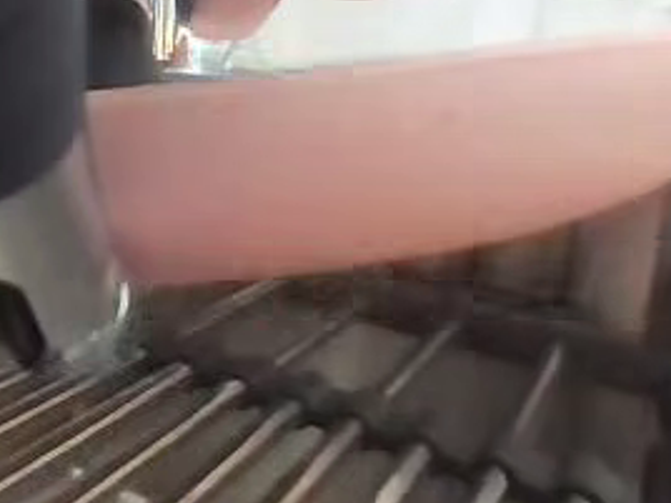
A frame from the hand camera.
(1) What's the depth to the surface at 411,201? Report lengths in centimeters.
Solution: about 10.1 centimeters
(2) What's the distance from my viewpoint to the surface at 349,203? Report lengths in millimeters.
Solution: about 99 millimeters
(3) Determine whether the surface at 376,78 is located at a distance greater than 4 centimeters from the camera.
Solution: yes
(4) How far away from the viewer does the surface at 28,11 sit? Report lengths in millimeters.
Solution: about 54 millimeters
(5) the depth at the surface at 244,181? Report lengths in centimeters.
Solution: about 9.4 centimeters
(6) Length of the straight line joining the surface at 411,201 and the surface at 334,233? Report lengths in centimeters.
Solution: about 1.0 centimeters
